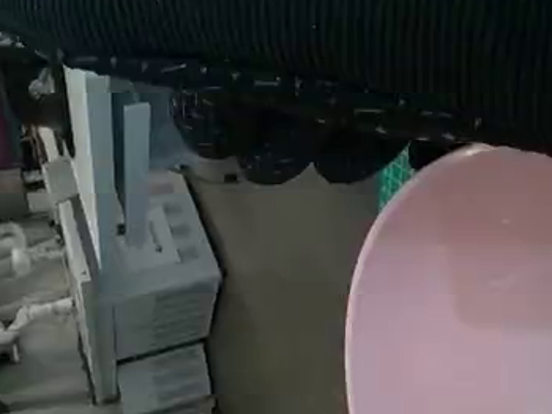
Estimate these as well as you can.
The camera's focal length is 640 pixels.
Estimate, in the real 3D scene, the distance from the point at (541, 284) to the point at (423, 265). Tell me briefly. Answer: About 0.032 metres apart.
Range to the point at (376, 265)? Tell me briefly. Answer: Somewhere near 0.177 metres.
How far back from the lens is the point at (450, 247)? Tell me briefly. Answer: Looks like 0.173 metres.
Is the point at (529, 216) nearer the camera than the point at (409, 369), or is it the reverse? Tell me briefly. Answer: The point at (529, 216) is nearer.
How far back from the lens is the point at (423, 265)? Tell me briefly. Answer: The camera is 0.179 metres from the point at (423, 265).
Between the point at (409, 369) and the point at (529, 216), how far is it? Tell me briefly. Answer: ~0.068 metres
